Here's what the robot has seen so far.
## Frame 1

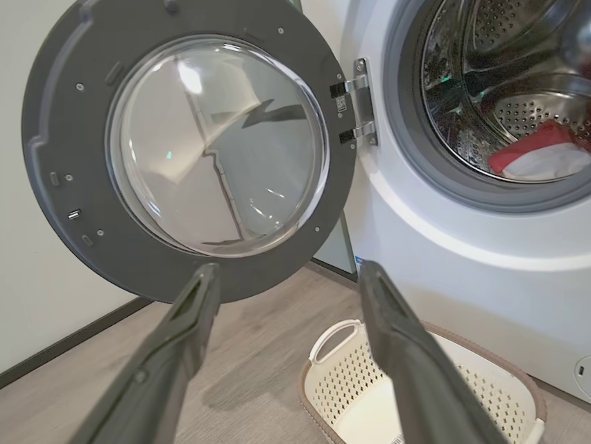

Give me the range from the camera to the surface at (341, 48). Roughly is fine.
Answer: 521 millimeters
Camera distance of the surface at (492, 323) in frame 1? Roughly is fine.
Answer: 560 millimeters
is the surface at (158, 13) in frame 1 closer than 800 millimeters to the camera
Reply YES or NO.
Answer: YES
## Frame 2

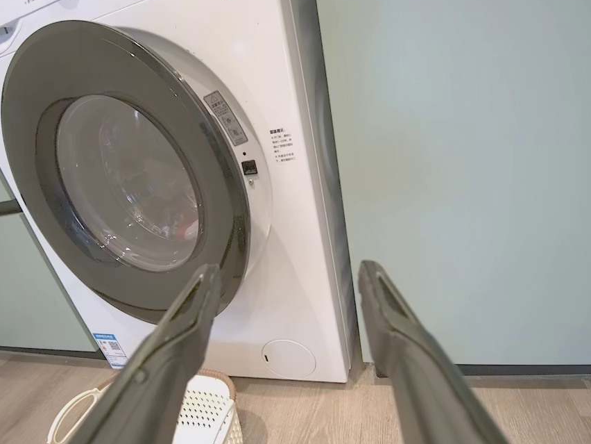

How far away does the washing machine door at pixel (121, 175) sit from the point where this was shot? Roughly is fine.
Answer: 593 millimeters
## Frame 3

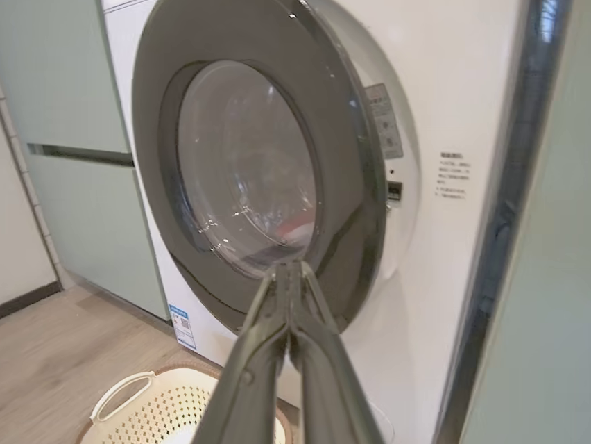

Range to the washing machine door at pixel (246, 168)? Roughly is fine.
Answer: 525 millimeters
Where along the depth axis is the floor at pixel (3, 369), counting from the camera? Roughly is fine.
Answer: 784 millimeters
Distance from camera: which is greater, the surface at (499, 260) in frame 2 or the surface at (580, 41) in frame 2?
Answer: The surface at (499, 260) in frame 2
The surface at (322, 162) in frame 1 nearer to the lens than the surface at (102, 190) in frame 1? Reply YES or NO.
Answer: NO
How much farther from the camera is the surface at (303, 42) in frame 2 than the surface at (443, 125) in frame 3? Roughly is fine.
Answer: 98 millimeters
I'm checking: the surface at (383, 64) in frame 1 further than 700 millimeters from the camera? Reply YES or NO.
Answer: NO
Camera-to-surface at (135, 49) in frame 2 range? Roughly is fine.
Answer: 406 millimeters
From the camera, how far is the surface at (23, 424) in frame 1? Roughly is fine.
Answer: 776 millimeters
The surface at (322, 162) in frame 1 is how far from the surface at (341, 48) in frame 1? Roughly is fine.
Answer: 197 millimeters
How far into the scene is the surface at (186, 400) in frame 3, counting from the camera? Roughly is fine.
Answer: 610 millimeters
